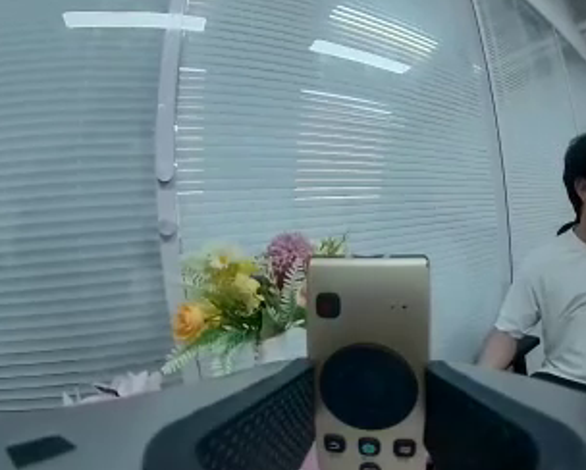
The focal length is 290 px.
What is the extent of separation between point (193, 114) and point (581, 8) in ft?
10.720

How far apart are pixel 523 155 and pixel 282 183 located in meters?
1.053

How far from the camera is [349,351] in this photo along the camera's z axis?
99 mm

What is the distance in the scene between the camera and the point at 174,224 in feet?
1.779

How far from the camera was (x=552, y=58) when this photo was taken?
1.144 metres

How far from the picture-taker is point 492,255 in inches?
34.07

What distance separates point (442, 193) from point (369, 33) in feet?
1.708

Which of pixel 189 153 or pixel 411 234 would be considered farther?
pixel 411 234

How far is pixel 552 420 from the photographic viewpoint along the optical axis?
0.045 meters

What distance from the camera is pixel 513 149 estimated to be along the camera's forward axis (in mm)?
914

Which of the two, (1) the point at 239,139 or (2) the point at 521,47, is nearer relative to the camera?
(1) the point at 239,139

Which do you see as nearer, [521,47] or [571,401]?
[571,401]

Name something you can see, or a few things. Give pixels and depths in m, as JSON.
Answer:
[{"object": "gold remote control", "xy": [371, 386], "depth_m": 0.097}]

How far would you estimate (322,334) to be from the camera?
0.104 meters

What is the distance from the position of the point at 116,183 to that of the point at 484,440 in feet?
1.976

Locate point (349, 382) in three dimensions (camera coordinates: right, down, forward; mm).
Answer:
(19, 54, 99)

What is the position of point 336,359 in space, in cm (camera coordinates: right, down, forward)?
(1.4, 4.5, 10.1)

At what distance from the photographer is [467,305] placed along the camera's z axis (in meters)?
0.819
